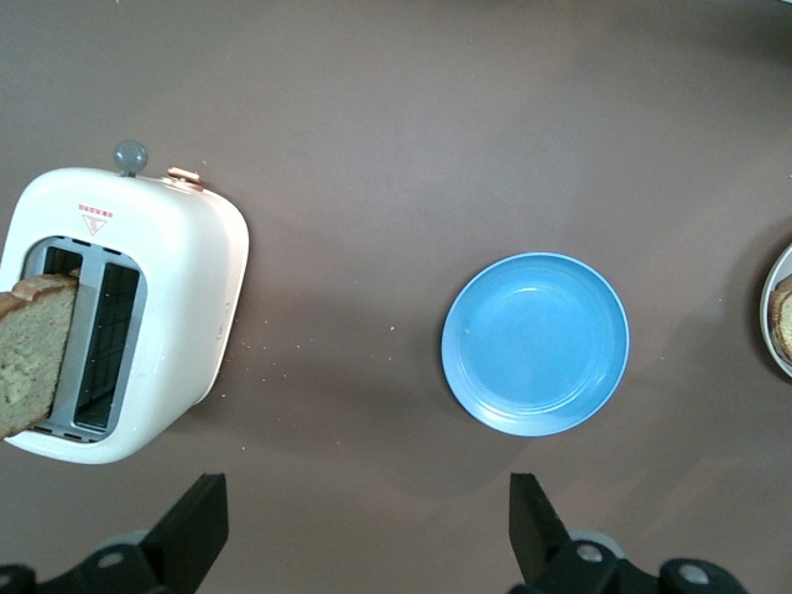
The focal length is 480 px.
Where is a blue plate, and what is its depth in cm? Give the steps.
Position in the image: (535, 333)
Edges: (442, 344), (628, 344)
Size in pixels = 628 - 442 = 186 px
True size ≈ 19.9 cm
Distance from the camera = focal length × true size / size in pixels = 480 × 19.9 / 186 = 51.4 cm
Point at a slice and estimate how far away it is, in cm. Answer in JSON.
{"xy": [37, 308], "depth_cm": 31.5}
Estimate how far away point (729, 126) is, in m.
0.501
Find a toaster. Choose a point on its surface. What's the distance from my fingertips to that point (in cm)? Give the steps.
Where the fingertips would meet: at (370, 483), depth ≈ 16.4 cm
Toaster: at (157, 246), depth ≈ 34.2 cm
Forward = object depth - fingertip depth = 34.2 - 16.4 = 17.8 cm
Right of the fingertips ≈ -16.4 cm
Down from the fingertips ≈ -10.2 cm
Straight-line distance = √(forward² + right² + down²) = √(17.8² + (-16.4)² + (-10.2)²) = 26.3 cm
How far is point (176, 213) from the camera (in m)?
0.349
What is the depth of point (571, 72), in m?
0.488
